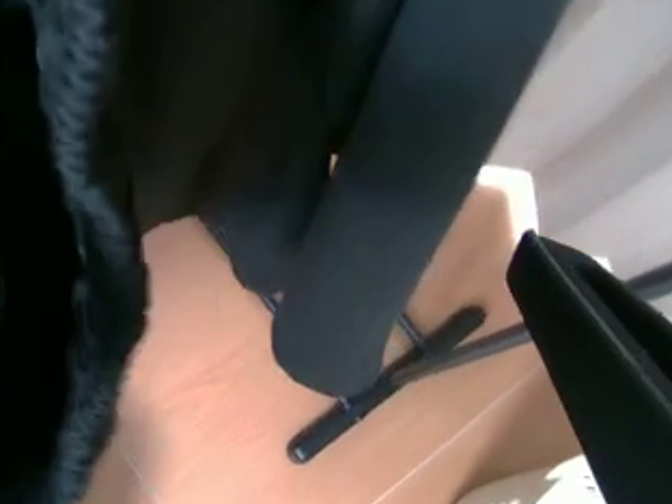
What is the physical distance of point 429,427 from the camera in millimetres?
1178

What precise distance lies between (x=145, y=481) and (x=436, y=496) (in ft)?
1.53

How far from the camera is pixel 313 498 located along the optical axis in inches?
43.34

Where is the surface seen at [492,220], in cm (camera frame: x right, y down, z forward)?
(26.5, -5.2, 130.0)

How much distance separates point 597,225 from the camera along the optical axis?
3.930 feet

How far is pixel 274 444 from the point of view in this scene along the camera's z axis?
1.11 meters

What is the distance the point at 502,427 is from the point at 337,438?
288 mm

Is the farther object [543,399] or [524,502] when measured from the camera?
[543,399]

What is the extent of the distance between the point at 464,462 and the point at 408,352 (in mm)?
198

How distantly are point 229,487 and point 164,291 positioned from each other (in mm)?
331

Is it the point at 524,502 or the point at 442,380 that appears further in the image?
the point at 442,380

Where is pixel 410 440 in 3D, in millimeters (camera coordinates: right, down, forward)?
(117, 308, 1164)

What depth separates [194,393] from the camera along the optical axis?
1.10m

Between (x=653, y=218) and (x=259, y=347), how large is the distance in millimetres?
615

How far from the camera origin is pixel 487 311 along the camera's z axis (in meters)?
1.25

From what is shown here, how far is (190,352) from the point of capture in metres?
1.11

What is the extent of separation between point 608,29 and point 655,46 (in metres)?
0.06

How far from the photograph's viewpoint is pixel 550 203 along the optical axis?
4.157 feet

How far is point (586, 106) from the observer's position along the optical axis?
3.544 ft

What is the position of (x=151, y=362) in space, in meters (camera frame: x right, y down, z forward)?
(-0.295, 0.179, 1.093)
